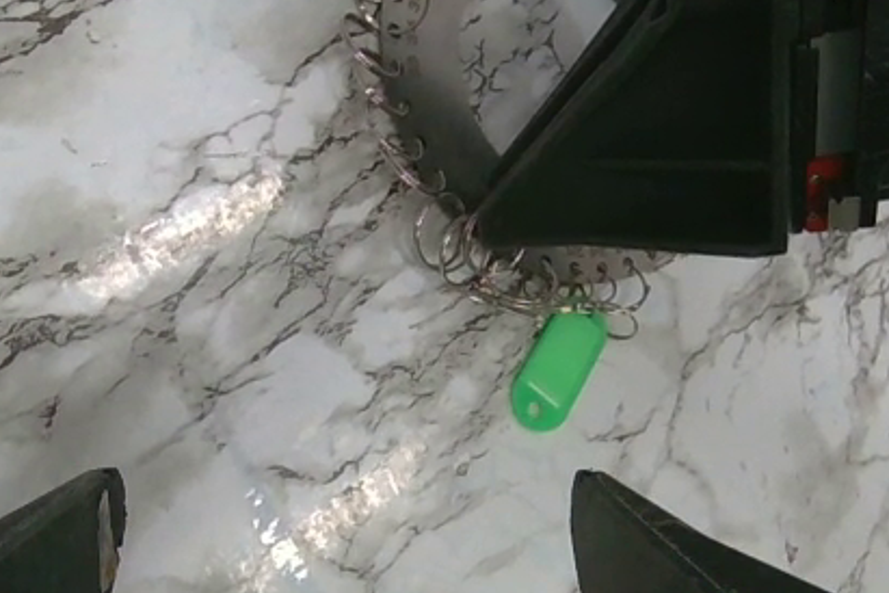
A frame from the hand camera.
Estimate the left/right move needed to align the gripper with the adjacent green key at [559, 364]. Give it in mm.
64 millimeters to the right
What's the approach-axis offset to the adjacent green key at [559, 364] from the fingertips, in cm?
Approximately 9.7 centimeters
